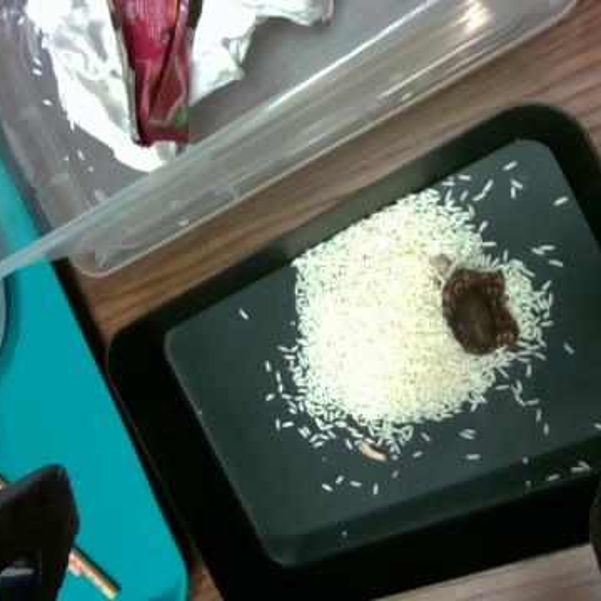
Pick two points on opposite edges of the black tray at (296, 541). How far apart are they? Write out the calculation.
True span ~ 20.1 cm
Opposite edges: (323, 213), (495, 564)
Span in pixels = sqrt((495 - 323)**2 + (564 - 213)**2) = 391 px
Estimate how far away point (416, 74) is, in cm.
26.0
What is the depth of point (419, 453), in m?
0.30
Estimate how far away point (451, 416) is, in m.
0.29
